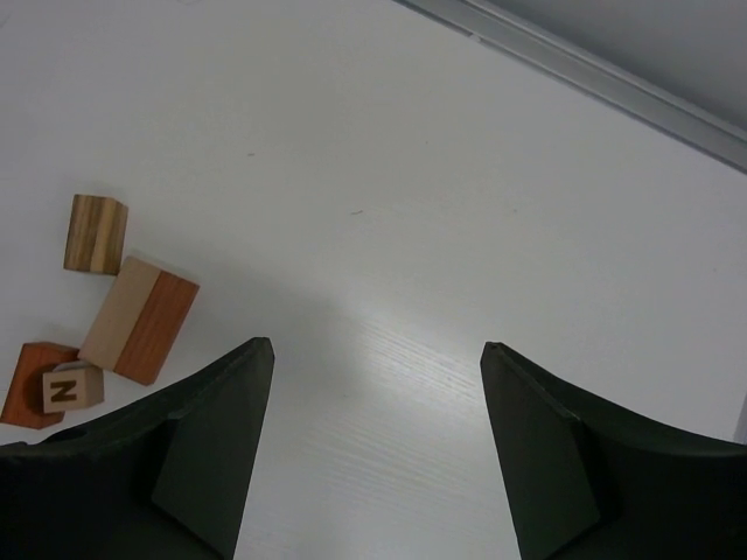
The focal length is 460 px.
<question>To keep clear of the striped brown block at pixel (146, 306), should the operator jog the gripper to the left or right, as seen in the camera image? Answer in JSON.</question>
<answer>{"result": "right"}</answer>
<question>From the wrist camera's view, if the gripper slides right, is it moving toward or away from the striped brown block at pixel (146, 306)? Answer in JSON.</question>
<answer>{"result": "away from"}</answer>
